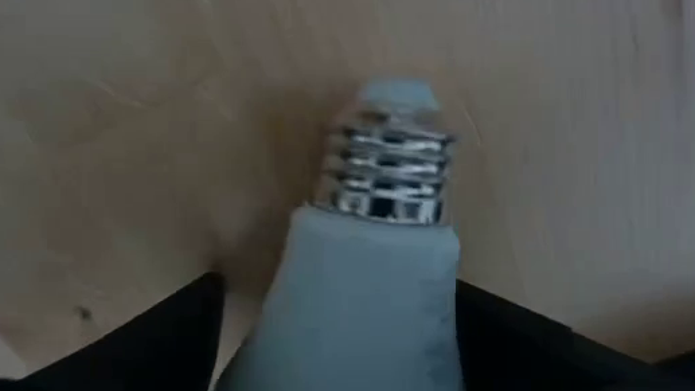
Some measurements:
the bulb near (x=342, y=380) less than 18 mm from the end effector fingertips nope
